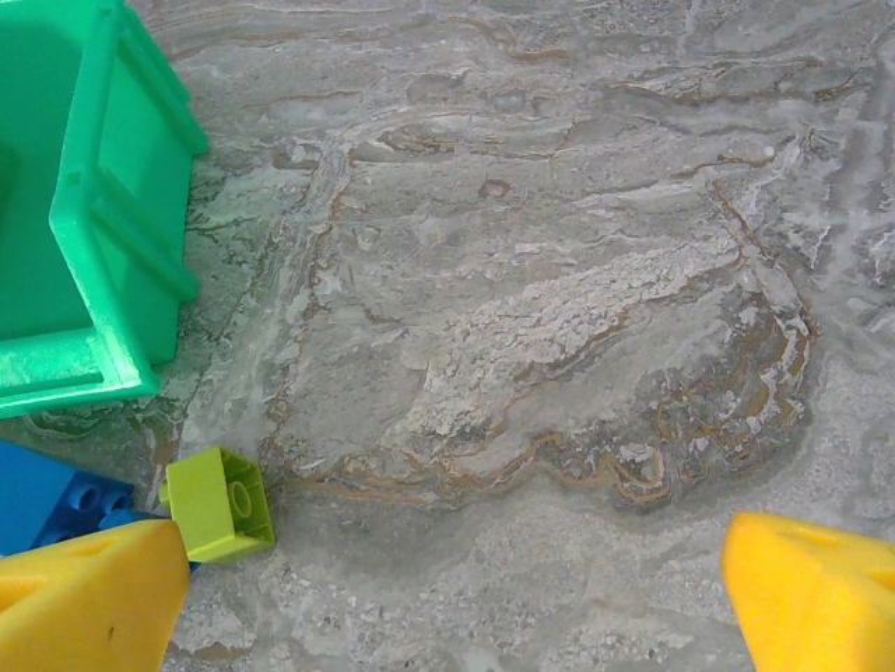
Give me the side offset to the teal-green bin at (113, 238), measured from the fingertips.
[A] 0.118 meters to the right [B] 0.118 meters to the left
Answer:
B
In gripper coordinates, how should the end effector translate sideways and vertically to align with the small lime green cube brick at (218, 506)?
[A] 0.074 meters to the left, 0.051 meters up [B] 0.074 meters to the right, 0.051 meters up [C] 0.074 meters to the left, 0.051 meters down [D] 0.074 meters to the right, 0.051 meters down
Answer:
C
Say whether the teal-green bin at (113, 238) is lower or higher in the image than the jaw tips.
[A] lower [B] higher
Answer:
B
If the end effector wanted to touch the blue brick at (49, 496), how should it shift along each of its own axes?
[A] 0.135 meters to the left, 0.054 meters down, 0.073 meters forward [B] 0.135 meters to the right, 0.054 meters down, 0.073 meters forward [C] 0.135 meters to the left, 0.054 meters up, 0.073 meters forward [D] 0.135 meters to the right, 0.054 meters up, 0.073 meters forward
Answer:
A
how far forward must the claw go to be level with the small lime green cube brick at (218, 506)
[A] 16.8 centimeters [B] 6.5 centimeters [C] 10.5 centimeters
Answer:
B
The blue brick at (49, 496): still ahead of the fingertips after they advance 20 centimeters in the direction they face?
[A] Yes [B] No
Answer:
B
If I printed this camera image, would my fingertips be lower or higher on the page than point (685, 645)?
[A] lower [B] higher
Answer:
B
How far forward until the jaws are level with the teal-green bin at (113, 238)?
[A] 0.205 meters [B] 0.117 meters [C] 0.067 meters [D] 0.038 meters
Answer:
B
